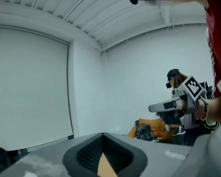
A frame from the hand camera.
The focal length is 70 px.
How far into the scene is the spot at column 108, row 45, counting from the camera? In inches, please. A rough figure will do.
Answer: About 69 in
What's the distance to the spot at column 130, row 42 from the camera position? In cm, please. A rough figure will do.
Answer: About 168 cm
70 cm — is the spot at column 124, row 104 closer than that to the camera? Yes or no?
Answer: No
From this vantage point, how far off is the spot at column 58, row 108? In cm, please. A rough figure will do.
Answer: About 88 cm
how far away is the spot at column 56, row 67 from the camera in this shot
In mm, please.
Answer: About 991 mm
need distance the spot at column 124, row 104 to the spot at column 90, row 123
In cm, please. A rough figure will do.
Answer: About 87 cm
